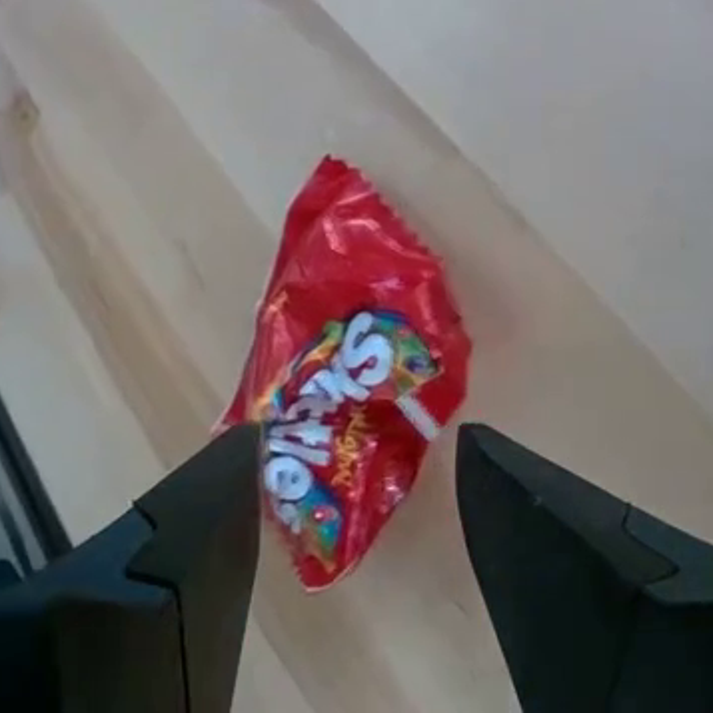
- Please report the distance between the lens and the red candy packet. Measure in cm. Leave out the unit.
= 12.8
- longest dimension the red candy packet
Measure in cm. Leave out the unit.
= 7.2
